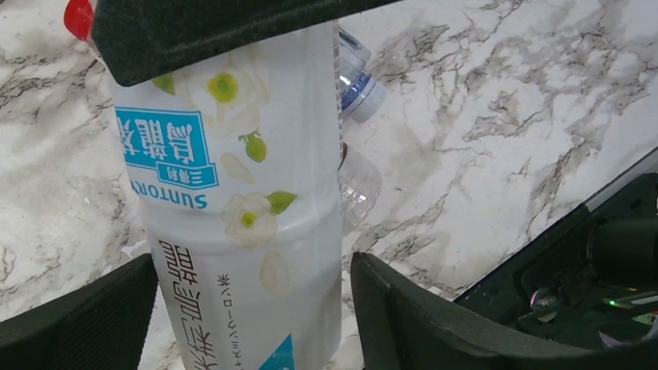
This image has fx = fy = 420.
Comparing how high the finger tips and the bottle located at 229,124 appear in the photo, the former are lower.
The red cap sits 20.3 cm from the gripper's fingertips.
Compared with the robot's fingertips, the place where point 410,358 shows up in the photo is lower.
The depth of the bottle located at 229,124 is 9.8 cm.
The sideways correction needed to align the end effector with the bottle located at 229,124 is 0.3 cm left.
